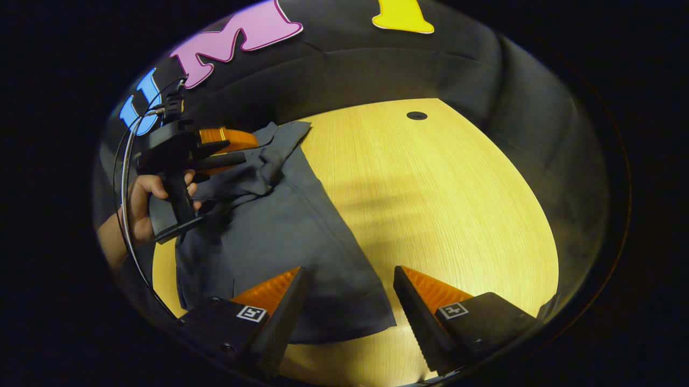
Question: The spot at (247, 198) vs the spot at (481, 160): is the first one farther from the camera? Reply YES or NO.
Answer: YES

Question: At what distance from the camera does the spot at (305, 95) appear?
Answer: 41 centimetres, roughly.

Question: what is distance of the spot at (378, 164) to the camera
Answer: The depth is 30 centimetres.

